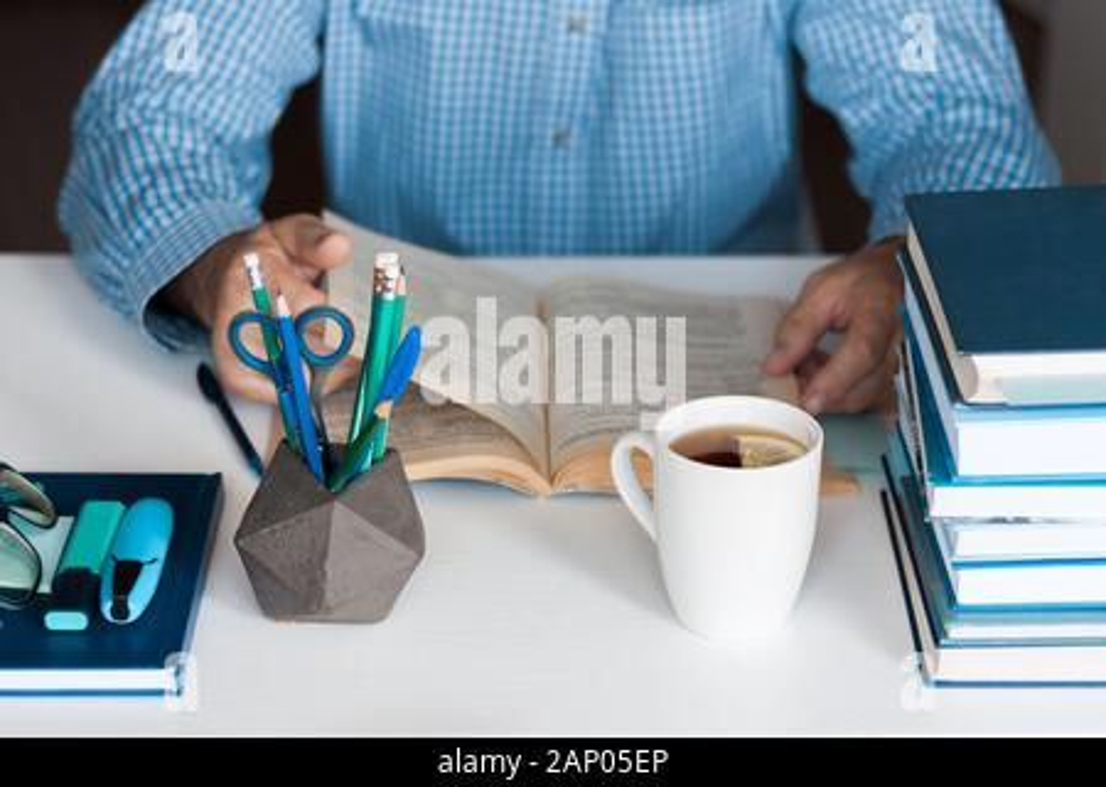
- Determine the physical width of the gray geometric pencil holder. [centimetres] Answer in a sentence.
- It's about 9 cm across.
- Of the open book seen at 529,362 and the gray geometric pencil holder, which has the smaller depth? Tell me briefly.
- The gray geometric pencil holder, it seems.
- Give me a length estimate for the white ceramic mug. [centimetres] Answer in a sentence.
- I'd guess 11 cm.
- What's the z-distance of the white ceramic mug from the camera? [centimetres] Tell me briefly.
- About 116 cm.
